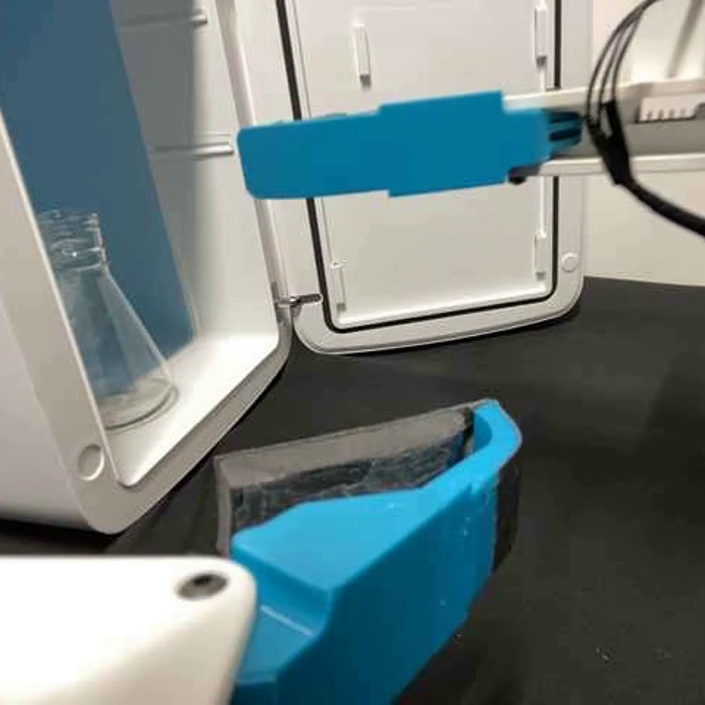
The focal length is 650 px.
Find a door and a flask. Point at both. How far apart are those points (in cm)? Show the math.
Door: pixel (435, 221), depth ≈ 55.3 cm
Flask: pixel (105, 331), depth ≈ 42.7 cm
Difference across the image ≈ 24.1 cm
Depth difference = 55.3 - 42.7 = 12.6 cm
Total distance = sqrt(difference across the image^2 + depth difference^2) = sqrt(24.1^2 + 12.6^2) = 27.2 cm
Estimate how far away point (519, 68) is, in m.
0.519
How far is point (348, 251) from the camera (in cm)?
54.9
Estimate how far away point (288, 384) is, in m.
0.542
